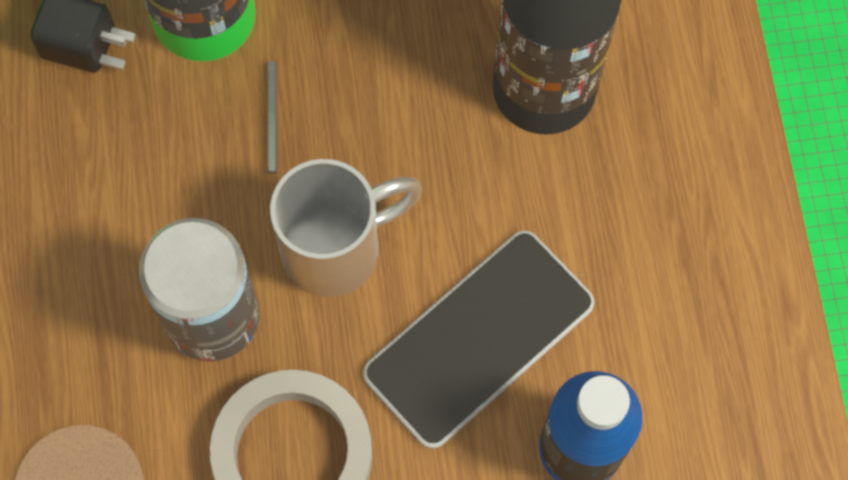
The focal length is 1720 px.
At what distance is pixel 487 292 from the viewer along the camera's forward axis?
118.8cm

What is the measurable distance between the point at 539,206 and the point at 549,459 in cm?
19.1

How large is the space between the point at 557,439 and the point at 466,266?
0.183 m

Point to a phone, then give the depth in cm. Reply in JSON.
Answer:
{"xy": [478, 339], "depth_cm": 117.8}

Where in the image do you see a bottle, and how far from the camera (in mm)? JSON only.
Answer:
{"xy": [590, 427], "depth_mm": 1036}

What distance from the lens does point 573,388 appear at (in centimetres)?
105.6

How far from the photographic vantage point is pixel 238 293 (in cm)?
107.9

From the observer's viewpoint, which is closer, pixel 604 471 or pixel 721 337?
pixel 604 471

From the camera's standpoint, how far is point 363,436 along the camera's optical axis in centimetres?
114.1

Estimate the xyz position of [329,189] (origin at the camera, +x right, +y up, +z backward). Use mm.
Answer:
(-65, 35, -1176)

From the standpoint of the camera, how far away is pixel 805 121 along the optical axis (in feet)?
7.271

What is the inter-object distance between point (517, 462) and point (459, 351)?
0.085 metres

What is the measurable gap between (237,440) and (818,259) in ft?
3.896

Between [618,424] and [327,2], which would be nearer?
[618,424]

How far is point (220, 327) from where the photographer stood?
110.3 centimetres

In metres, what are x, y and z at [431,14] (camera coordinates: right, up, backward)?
(0.006, 0.166, -1.260)

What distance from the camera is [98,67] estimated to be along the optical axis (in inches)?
48.64

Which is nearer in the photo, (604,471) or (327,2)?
(604,471)

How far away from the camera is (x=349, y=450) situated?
1138mm
